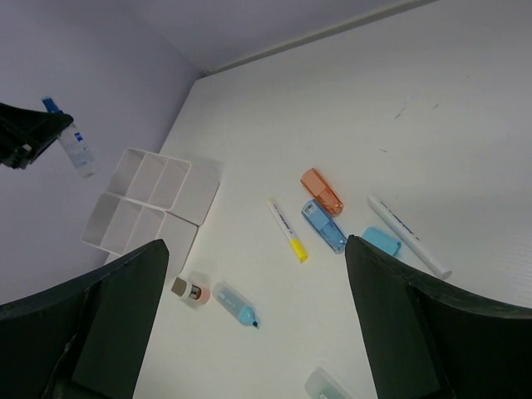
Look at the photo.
Question: Tell me the sideways offset of the yellow cap at (296, 244) relative to the end effector. Answer in cm. Leave out the unit. Positive means left.
Answer: -4.3

Question: How far is the yellow cap at (296, 244) beyond where the jaws currently end, along the gripper axis, in cm? Leave out the unit.
Answer: 14.7

